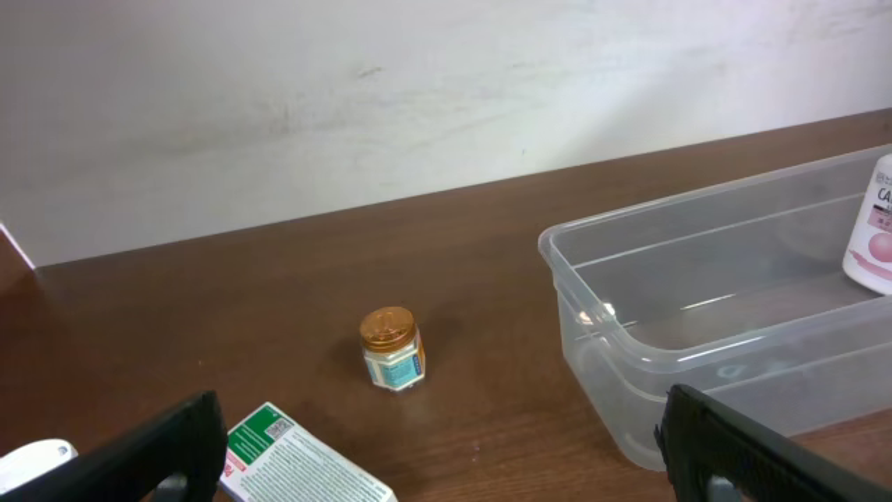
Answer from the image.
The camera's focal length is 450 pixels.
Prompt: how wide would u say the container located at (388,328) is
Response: Roughly 4.0 cm

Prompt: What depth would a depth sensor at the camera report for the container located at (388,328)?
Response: Roughly 31.5 cm

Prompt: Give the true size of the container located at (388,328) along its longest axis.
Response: Roughly 6.1 cm

